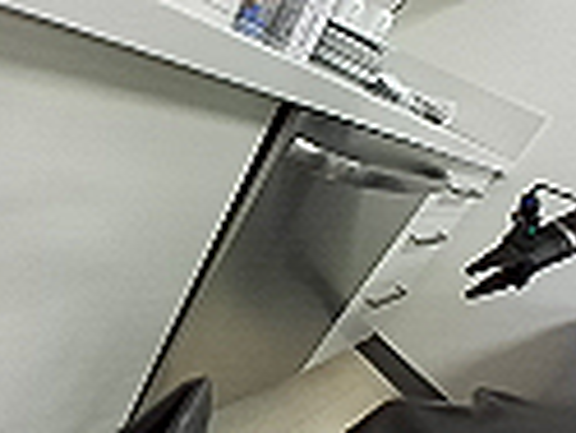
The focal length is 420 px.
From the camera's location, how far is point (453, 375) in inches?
58.24

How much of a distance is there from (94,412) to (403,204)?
703 mm

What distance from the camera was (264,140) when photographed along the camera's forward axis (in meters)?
0.497

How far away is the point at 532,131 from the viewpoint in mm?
1302

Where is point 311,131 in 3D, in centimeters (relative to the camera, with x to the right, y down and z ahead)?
(2.7, -10.4, 51.1)

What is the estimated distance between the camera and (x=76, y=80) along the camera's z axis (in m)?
0.308

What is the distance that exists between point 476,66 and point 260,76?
4.048 feet

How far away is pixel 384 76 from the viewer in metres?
1.258

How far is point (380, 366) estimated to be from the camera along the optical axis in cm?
162.3

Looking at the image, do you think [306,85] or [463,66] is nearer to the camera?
[306,85]

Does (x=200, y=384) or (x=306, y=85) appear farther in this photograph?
(x=306, y=85)

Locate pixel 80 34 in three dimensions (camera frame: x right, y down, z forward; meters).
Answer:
(-0.146, -0.129, 0.289)

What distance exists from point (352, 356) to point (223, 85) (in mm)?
1428

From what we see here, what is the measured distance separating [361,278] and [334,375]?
0.562 m

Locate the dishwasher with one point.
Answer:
(283,278)

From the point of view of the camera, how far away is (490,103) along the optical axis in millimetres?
1365

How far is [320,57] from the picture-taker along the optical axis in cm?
112.7

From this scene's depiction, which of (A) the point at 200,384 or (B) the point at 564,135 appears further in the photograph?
(B) the point at 564,135
